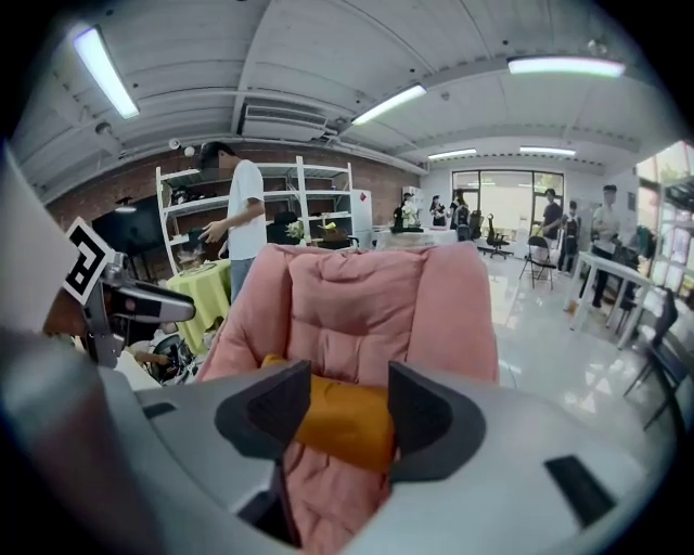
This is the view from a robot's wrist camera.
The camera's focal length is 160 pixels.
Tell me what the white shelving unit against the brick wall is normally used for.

It is used for storing or displaying things.

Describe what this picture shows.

A gripper is at a padded pink chair with an orange item on it, in a bright room with shelves, tables, chairs and several people.

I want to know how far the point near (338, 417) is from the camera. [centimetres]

about 25.5 cm

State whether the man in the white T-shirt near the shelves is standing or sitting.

Standing

